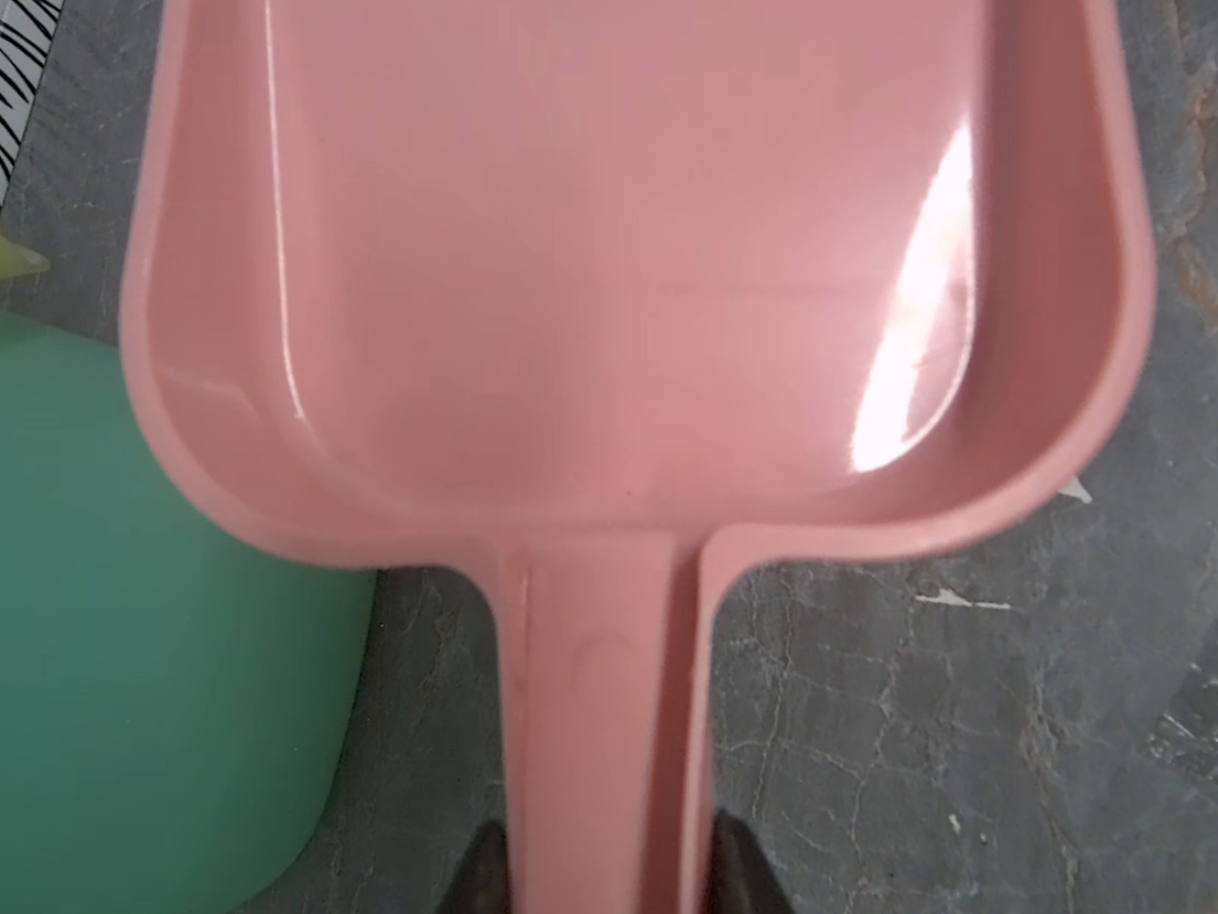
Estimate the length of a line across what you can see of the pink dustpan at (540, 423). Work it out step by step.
Actual span ≈ 12.2 cm
Edge pixels: (145, 431), (1119, 413)
Span in the image = √((1119 - 145)² + (431 - 413)²) = 974 px
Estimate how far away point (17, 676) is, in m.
0.163
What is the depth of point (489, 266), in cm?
13.0
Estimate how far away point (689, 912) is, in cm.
8.1
